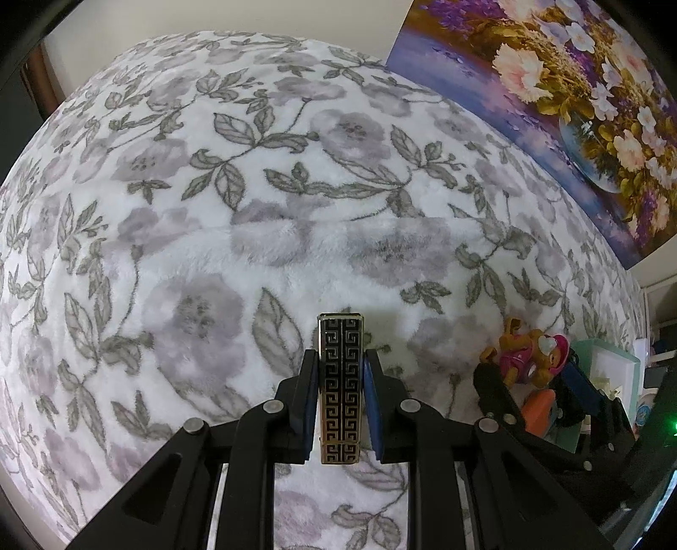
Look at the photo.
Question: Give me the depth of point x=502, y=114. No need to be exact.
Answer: Close to 23 cm.

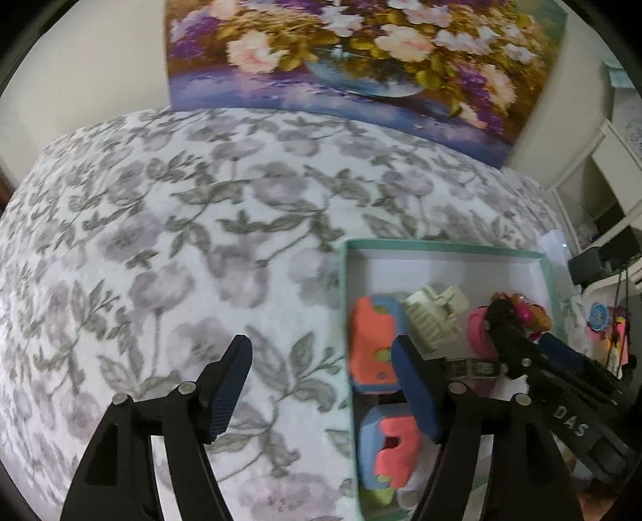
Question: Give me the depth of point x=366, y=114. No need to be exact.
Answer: Close to 31 cm.

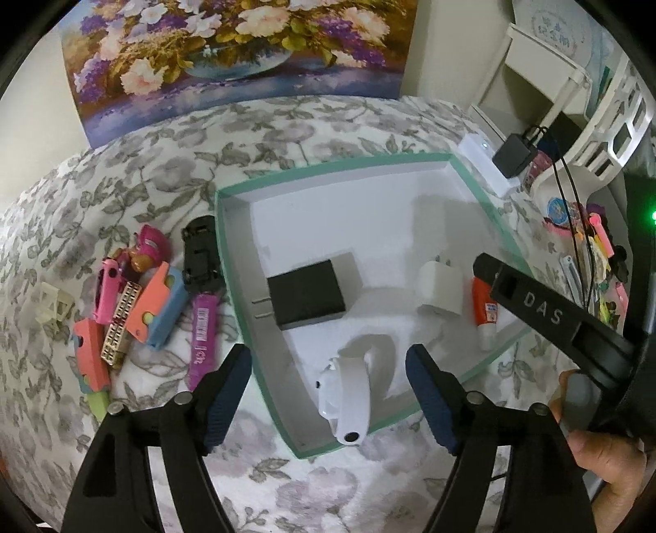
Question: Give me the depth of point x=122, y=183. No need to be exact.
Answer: Close to 24 cm.

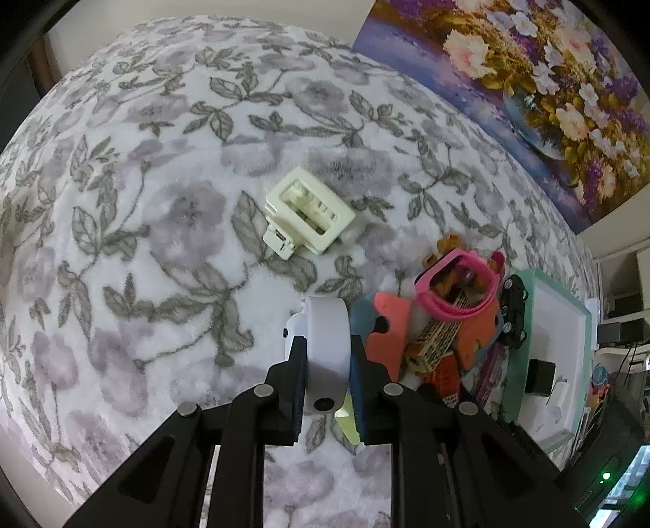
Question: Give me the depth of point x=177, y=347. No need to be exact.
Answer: Close to 13 cm.

